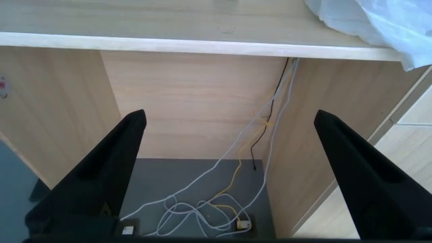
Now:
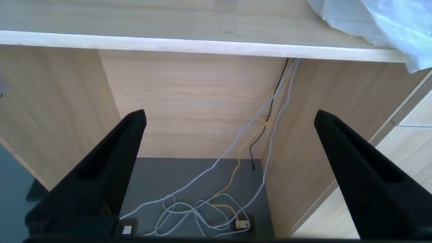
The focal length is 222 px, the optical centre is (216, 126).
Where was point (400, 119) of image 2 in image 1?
[398, 118]
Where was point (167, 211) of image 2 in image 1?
[169, 212]
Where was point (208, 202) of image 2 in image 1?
[210, 203]
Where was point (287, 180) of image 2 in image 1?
[288, 180]
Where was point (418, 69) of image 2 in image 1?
[413, 67]
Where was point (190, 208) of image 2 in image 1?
[191, 208]
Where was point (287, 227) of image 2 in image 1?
[289, 227]
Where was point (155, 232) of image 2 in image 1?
[157, 232]
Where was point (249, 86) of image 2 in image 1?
[249, 87]
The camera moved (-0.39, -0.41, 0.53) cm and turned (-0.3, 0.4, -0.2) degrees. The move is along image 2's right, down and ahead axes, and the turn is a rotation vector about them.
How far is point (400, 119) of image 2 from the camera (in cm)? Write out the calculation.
In image 1: (398, 118)
Lens distortion: small
Without the rotation = (398, 118) rotated by (0.3, -0.4, 0.2) degrees = (395, 118)
Disparity in x = 395 - 400 = -5 px, too small to triangulate
Estimated depth ≈ 42.3 cm
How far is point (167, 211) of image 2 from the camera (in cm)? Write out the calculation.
In image 1: (169, 212)
Lens distortion: small
Without the rotation = (169, 212) rotated by (0.3, -0.4, 0.2) degrees = (167, 211)
Disparity in x = 167 - 167 = 0 px, too small to triangulate
Estimated depth ≈ 105.3 cm
